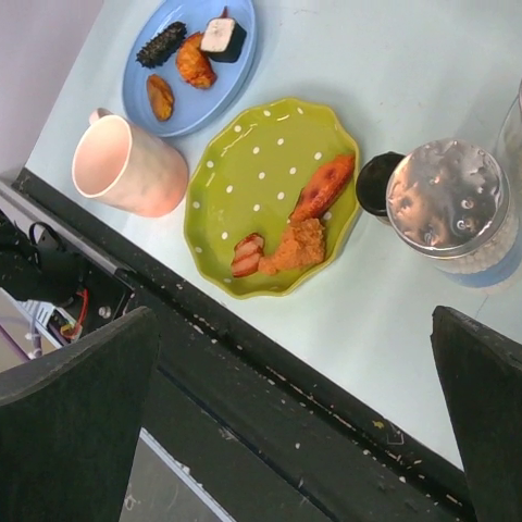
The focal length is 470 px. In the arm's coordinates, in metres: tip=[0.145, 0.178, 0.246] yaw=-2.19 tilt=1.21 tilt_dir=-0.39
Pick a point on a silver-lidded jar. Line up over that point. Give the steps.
Silver-lidded jar: pixel (450, 209)
Going straight down, the gripper lands at: (458, 358)
Gap right in the picture ≈ 0.034 m
Gap up in the picture ≈ 0.060 m
Picture right, in the arm's axes = (cos(yaw), sin(yaw)) = (cos(-2.19), sin(-2.19)) = (-0.580, -0.814)
Picture up, in the arm's axes = (-sin(yaw), cos(yaw)) = (0.814, -0.580)
Move = gap right * picture right + gap up * picture up = 0.034 * (-0.580, -0.814) + 0.060 * (0.814, -0.580) = (0.029, -0.062) m
New position = tip + move = (0.145, 0.178) + (0.029, -0.062) = (0.174, 0.116) m
Length of the move = sqrt(0.029^2 + (-0.062)^2) = 0.068 m
Lined up before moving (within 0.02 m)? 0.068 >= 0.02, so no
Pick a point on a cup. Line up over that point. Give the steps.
Cup: pixel (131, 173)
Going straight down, the gripper lands at: (458, 358)
Gap right in the picture ≈ -0.271 m
Gap up in the picture ≈ 0.177 m
Picture right, in the arm's axes = (cos(yaw), sin(yaw)) = (cos(-2.19), sin(-2.19)) = (-0.580, -0.814)
Picture up, in the arm's axes = (-sin(yaw), cos(yaw)) = (0.814, -0.580)
Move = gap right * picture right + gap up * picture up = -0.271 * (-0.580, -0.814) + 0.177 * (0.814, -0.580) = (0.301, 0.118) m
New position = tip + move = (0.145, 0.178) + (0.301, 0.118) = (0.446, 0.296) m
Length of the move = sqrt(0.301^2 + 0.118^2) = 0.323 m
Lined up before moving (within 0.02 m)? 0.323 >= 0.02, so no
